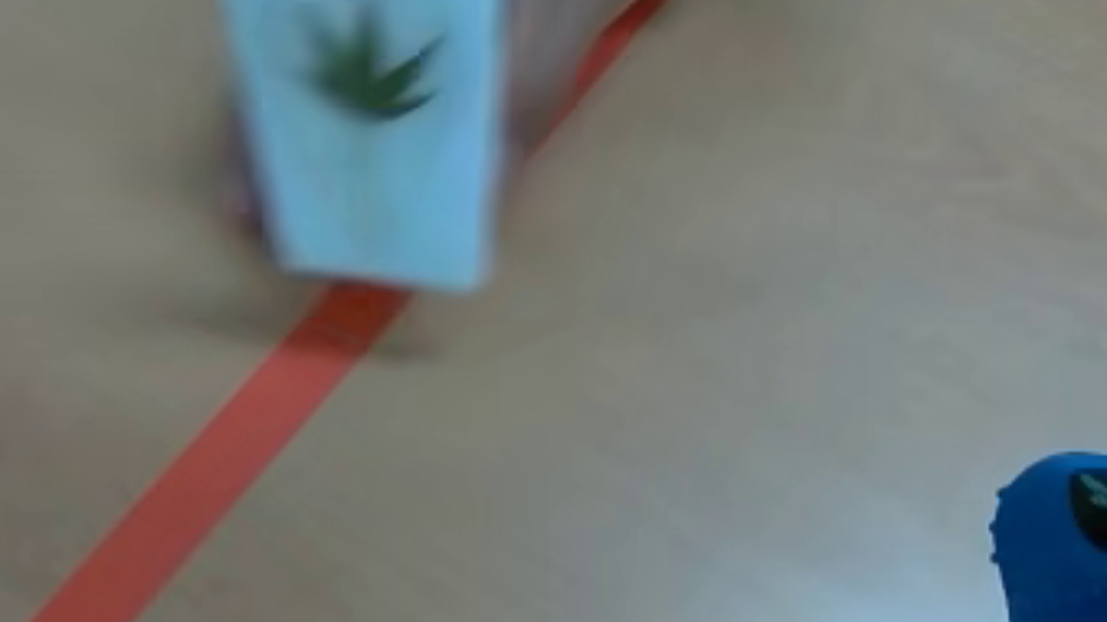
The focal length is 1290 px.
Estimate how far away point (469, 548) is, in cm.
32.3
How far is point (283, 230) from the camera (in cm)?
31.3
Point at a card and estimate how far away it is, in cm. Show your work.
Location: (361, 1)
Endpoints: (239, 87), (504, 94)
Size in the image = √((504 − 239)² + (94 − 87)²) = 265 px
True size ≈ 6.0 cm
Depth = focal length × true size ÷ size in the image = 1290 × 6.0 ÷ 265 = 29.2 cm
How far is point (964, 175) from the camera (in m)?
0.393
